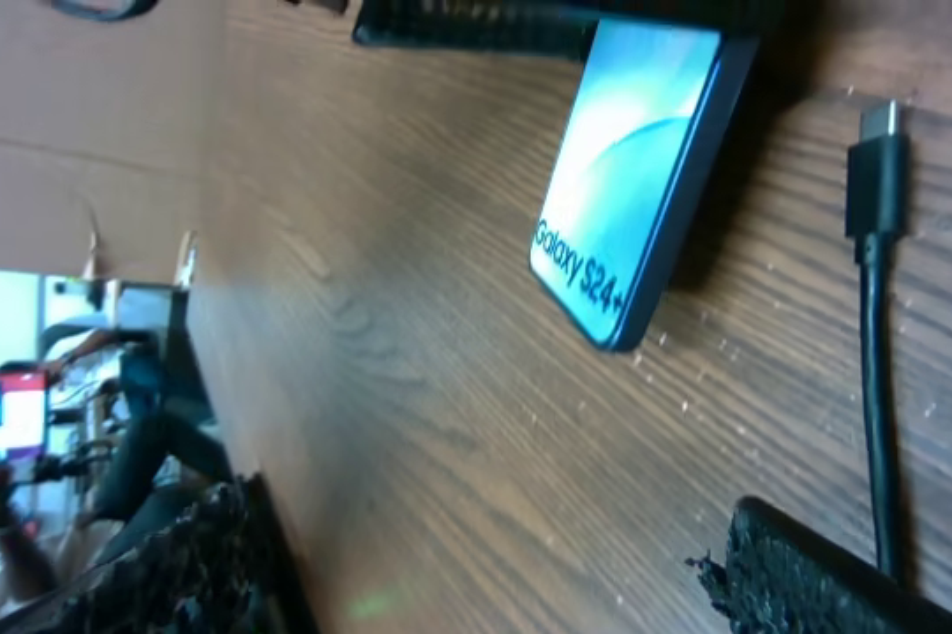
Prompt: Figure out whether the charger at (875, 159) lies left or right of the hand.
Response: right

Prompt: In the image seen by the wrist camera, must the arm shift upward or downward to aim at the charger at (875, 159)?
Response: up

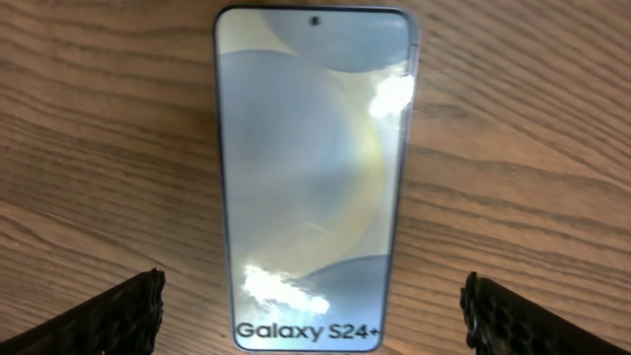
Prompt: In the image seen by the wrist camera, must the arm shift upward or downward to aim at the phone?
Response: up

